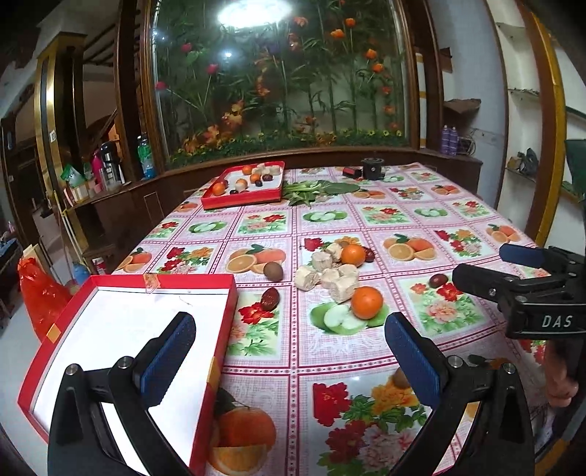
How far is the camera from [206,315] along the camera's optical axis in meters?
0.235

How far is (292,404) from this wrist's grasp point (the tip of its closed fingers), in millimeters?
92

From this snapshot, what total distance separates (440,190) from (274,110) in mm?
1147

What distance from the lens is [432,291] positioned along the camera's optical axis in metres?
0.240

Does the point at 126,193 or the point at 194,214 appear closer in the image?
the point at 194,214

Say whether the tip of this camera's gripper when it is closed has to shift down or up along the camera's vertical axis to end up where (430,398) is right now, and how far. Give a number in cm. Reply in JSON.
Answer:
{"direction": "down", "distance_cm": 1.9}

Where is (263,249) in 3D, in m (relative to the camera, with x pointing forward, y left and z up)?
(0.356, 0.043, -0.003)

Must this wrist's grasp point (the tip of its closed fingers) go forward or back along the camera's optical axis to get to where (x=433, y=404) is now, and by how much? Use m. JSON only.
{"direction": "back", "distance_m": 0.078}

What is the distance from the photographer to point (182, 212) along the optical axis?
0.525 m

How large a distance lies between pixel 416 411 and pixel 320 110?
5.090 ft

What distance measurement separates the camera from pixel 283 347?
0.666ft

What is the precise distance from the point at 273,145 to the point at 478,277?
1.463m

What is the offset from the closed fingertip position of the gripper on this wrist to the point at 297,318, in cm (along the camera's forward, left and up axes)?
(10.4, -0.8, -4.1)

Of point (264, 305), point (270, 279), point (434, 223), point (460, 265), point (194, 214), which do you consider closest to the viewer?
point (460, 265)

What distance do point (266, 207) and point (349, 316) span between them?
344mm

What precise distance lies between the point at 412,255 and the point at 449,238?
0.107m

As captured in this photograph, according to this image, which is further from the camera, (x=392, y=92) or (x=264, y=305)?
(x=392, y=92)

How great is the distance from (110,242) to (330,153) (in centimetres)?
154.2

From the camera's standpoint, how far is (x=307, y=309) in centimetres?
24.4

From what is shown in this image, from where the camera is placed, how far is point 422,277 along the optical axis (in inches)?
10.38

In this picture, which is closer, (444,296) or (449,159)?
(444,296)

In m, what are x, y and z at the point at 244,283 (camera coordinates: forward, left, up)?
(0.290, 0.060, -0.047)

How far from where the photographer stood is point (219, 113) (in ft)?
3.970

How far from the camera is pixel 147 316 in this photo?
229mm

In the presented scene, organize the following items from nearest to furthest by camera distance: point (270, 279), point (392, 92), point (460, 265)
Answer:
point (460, 265) < point (270, 279) < point (392, 92)

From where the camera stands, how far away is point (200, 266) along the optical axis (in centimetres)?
33.2

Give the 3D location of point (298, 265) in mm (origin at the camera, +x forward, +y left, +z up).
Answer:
(314, -12, -24)
